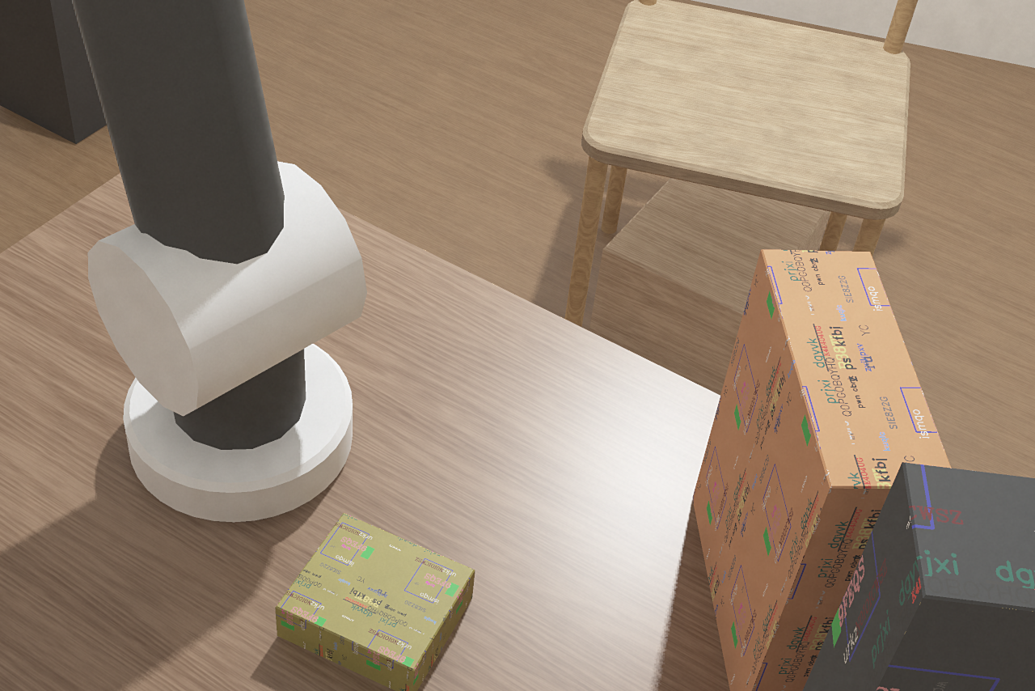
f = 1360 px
In terms of depth, which comes first from the camera: point (317, 418) or the box located at (803, 457)? -> The box located at (803, 457).
Which is at a greater distance from the camera, point (290, 10) or point (642, 2)? -> Point (290, 10).
Estimate the distance between the camera and point (340, 529). Roughly is fine. -> Approximately 763mm.
Check if point (135, 404) is closer to camera than point (770, 475). -> No.
Measure how far point (317, 418) and point (740, 557) are from each other. Roughly is fine. -> Approximately 264mm.
Say how far point (770, 475) is from the box located at (803, 457). Roughly is fine. -> Approximately 52mm.
what depth is point (740, 557) at
Roughly is fine. -> Approximately 726mm.
